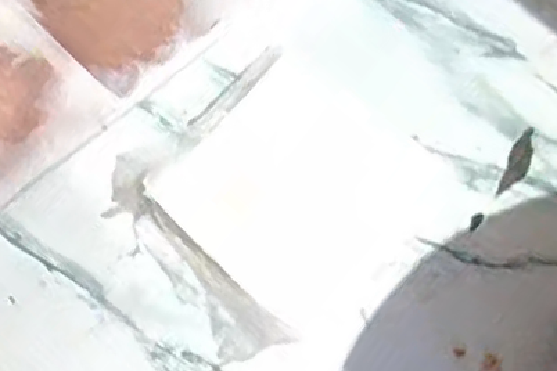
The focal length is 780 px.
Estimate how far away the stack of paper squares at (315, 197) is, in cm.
40.9
